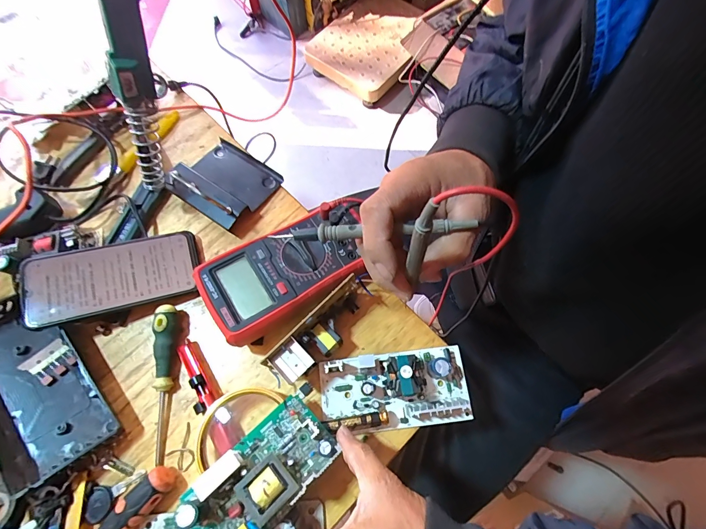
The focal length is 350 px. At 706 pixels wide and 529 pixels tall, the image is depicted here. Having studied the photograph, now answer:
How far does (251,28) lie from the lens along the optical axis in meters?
1.320

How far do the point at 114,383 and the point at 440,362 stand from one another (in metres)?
0.333

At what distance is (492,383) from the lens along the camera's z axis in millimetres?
442

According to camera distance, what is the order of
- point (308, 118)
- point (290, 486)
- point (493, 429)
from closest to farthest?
point (290, 486)
point (493, 429)
point (308, 118)

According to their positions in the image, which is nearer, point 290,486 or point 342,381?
point 290,486

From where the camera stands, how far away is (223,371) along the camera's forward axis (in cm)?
36.6

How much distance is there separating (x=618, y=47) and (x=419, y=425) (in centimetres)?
33.1

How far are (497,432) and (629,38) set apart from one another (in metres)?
0.401

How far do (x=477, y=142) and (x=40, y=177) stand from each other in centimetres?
50.1

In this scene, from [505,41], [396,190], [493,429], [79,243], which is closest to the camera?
[396,190]

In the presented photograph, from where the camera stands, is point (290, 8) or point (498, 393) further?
point (290, 8)

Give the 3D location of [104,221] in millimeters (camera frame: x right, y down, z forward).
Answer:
(-305, -53, 427)

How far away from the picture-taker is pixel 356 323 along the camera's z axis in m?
0.381

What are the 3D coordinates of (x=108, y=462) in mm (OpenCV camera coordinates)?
(-233, 189, 333)

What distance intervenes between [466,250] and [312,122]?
1052mm

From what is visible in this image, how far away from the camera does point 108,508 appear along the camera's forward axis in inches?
12.54

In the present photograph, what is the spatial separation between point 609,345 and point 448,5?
1154 mm

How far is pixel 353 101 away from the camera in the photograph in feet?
3.904

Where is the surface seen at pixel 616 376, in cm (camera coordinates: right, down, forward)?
(21.9, 9.3, 28.7)

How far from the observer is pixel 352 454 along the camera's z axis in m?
0.275

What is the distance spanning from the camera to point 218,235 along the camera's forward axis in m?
0.418

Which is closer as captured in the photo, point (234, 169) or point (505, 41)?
point (505, 41)

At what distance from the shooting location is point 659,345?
0.241 meters
